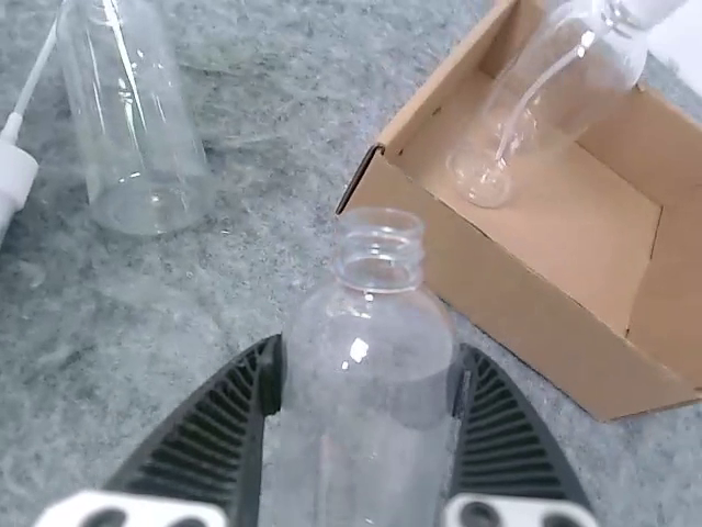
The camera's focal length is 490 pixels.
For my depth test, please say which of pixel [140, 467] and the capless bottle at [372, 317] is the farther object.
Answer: The capless bottle at [372, 317], it's more distant.
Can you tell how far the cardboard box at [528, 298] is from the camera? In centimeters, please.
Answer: Depth: 18.9 cm.
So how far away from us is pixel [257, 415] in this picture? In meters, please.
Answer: Roughly 0.106 m from the viewpoint.
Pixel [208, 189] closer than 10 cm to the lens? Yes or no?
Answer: No
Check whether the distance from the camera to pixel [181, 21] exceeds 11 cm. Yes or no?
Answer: Yes
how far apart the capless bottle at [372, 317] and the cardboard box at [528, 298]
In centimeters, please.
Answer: About 9.1 cm, straight-line.
